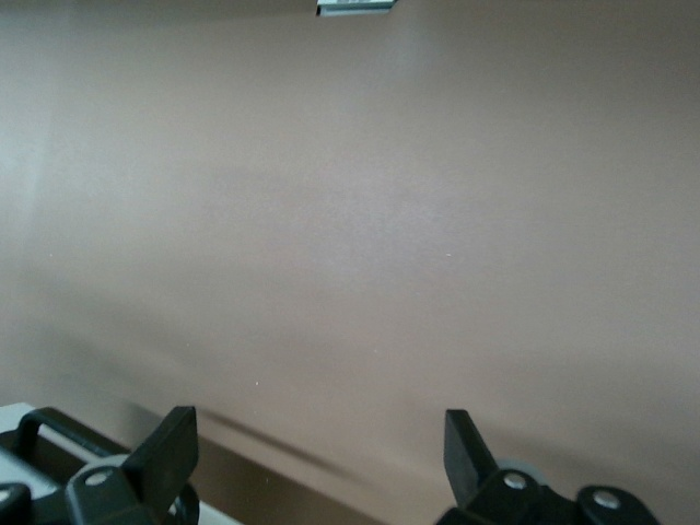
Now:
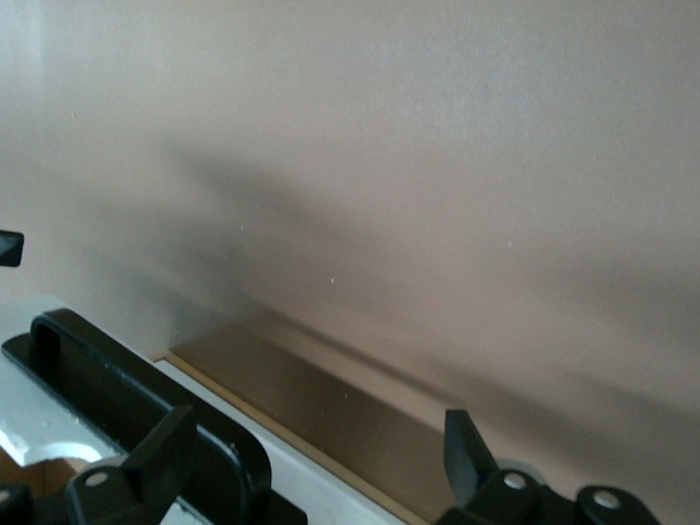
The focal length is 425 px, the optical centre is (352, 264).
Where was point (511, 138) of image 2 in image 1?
[370, 282]
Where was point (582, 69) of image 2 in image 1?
[405, 243]
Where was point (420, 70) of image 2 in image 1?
[314, 239]
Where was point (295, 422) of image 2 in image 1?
[224, 510]
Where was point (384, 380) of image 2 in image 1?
[295, 462]
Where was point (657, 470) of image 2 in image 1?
hidden
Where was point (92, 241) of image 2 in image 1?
[52, 358]
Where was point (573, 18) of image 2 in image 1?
[397, 215]
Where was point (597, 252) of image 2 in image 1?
[425, 354]
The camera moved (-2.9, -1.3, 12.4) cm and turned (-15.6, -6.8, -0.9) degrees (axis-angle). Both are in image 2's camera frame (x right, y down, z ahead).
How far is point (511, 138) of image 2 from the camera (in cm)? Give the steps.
Same point in image 1: (370, 282)
Lens distortion: small
Without the rotation = (370, 282) rotated by (15.6, 6.8, 0.9) degrees = (423, 165)
Shift in x = 423 - 511 = -88 px
Pixels from centre = 423 - 352 = 71 px
Depth = (focal length * move right - pixels from centre * move ahead) / shift = (425 * (-2.9) - 71 * 12.4) / (-88) = (-1232.5 - 880.4) / (-88) = -2112.9 / (-88) = 24.0 cm
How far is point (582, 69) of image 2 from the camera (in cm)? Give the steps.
Same point in image 1: (405, 243)
Lens distortion: small
Without the rotation = (405, 243) rotated by (15.6, 6.8, 0.9) degrees = (463, 122)
Shift in x = 463 - 582 = -119 px
Pixels from centre = 463 - 352 = 111 px
Depth = (focal length * move right - pixels from centre * move ahead) / shift = (425 * (-2.9) - 111 * 12.4) / (-119) = (-1232.5 - 1376.4) / (-119) = -2608.9 / (-119) = 21.9 cm
